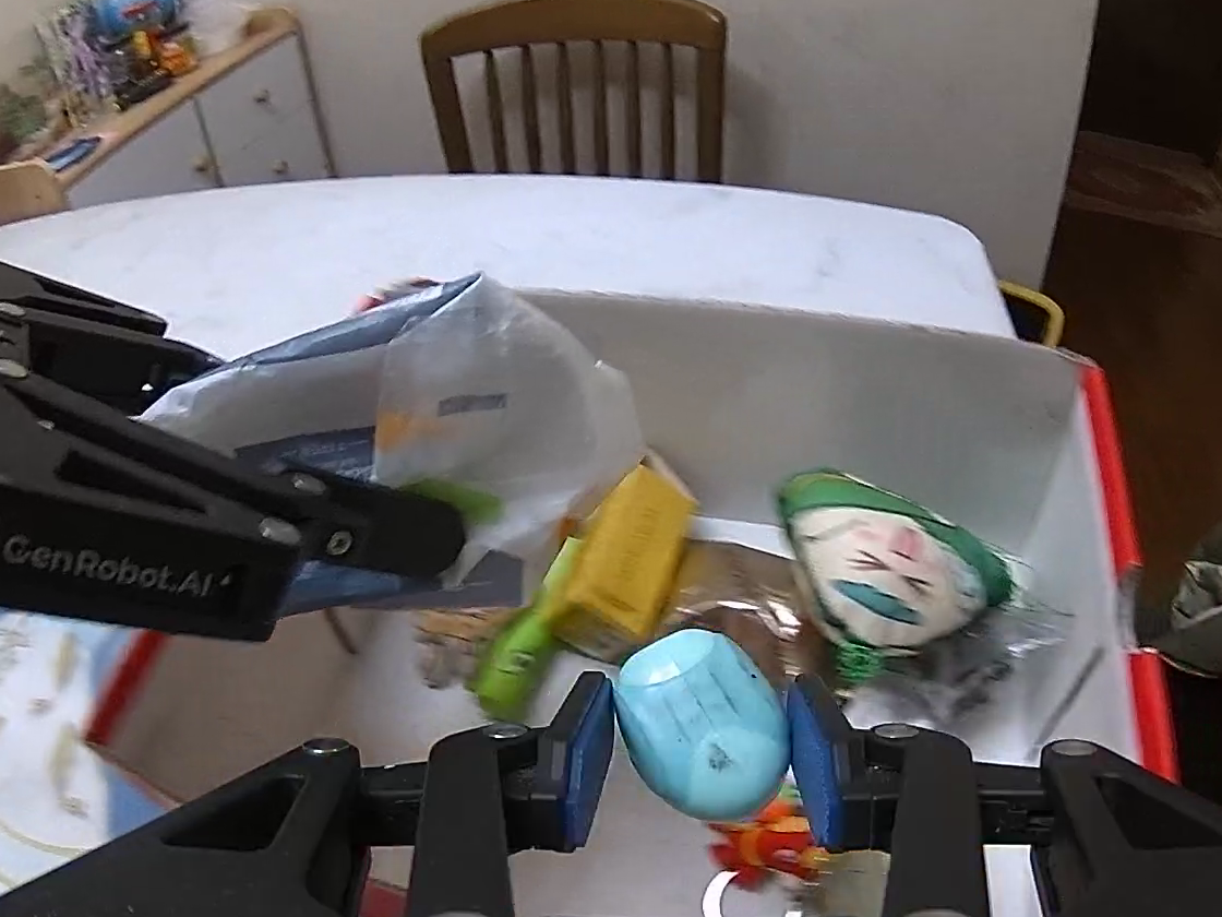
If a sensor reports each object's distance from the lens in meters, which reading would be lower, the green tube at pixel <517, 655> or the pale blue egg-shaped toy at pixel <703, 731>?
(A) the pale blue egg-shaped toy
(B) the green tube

(A)

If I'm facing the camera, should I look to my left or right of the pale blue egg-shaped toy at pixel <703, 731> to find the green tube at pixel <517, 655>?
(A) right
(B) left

(A)

